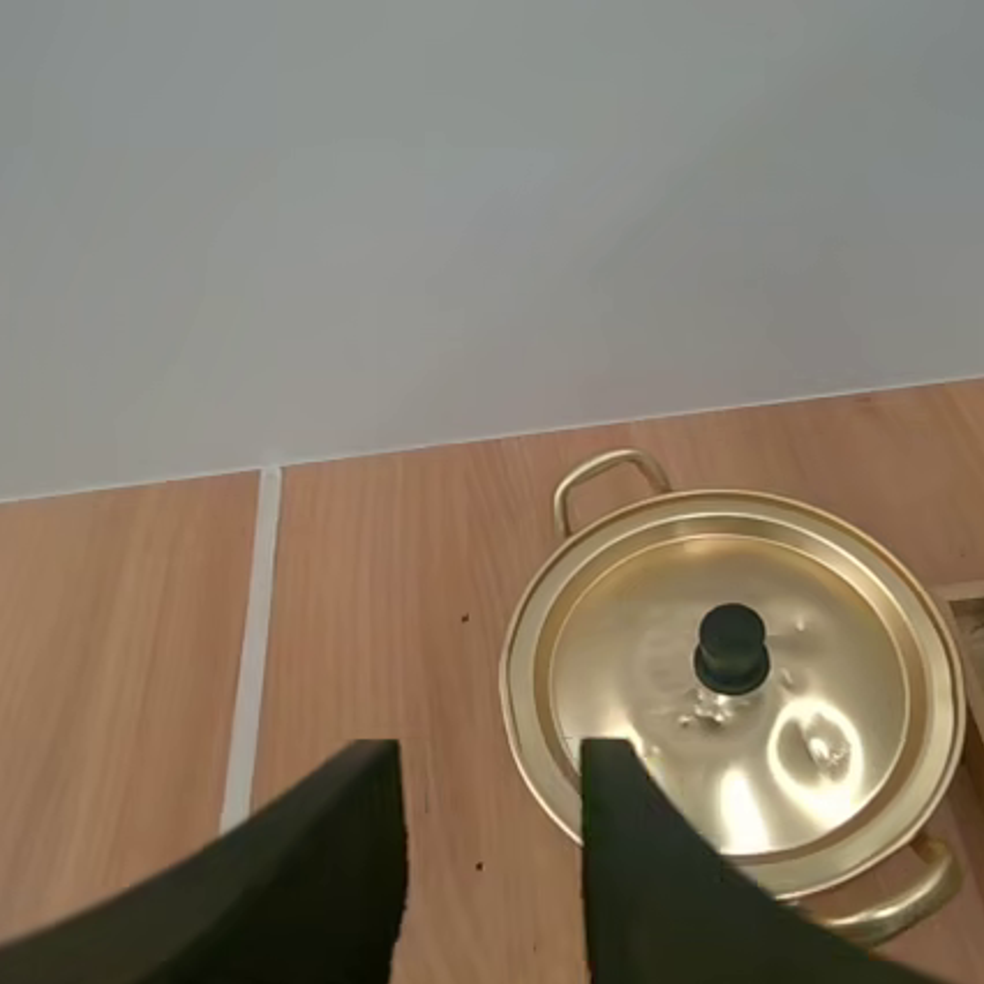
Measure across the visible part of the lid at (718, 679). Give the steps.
Real span ≈ 16.7 cm
Endpoints: (514, 620), (958, 748)
Apparent span = √((958 - 514)² + (748 - 620)²) = 462 px
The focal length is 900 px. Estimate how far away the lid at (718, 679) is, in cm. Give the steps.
Distance from the camera = focal length · real span / apparent span = 900 · 16.7 / 462 = 32.5 cm
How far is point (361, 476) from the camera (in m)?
0.500
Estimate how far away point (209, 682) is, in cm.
43.1
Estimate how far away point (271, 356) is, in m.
0.445
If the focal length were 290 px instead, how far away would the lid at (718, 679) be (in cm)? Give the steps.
Distance from the camera = focal length · real span / apparent span = 290 · 16.7 / 462 = 10.5 cm
